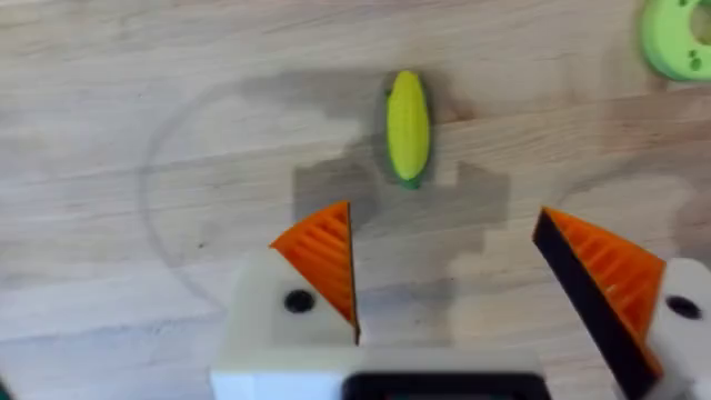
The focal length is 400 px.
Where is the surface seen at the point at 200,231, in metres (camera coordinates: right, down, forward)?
(-0.132, 0.024, 0.352)

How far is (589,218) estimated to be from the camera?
0.360m

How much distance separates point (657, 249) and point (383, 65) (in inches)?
11.70

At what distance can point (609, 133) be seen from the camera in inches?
13.66

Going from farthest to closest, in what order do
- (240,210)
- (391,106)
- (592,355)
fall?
1. (592,355)
2. (240,210)
3. (391,106)

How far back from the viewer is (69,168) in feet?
1.111

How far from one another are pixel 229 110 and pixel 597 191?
324 millimetres

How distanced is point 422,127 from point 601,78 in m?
0.162

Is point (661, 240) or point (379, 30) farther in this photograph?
point (661, 240)

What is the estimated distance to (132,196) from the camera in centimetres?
34.4

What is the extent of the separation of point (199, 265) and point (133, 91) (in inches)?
6.06

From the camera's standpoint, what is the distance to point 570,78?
338 millimetres

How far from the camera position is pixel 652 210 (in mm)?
360

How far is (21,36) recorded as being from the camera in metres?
0.319

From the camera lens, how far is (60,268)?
1.161 ft

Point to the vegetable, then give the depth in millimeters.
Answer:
(408, 126), 314 millimeters

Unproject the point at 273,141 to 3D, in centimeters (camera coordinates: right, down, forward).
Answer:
(-6.6, -5.2, 34.0)
